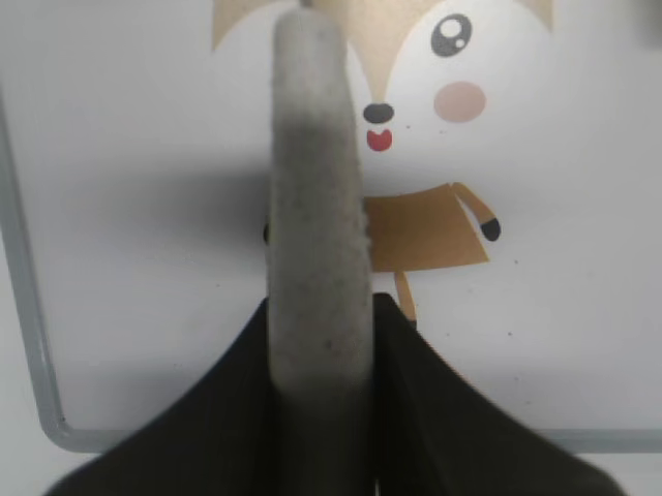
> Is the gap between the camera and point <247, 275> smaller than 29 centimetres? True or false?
True.
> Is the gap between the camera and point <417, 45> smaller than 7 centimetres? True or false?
False.
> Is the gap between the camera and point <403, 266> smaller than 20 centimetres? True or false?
True.
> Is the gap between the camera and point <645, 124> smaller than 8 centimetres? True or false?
False.
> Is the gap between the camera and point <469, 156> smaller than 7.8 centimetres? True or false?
False.
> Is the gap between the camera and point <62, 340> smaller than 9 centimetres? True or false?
False.
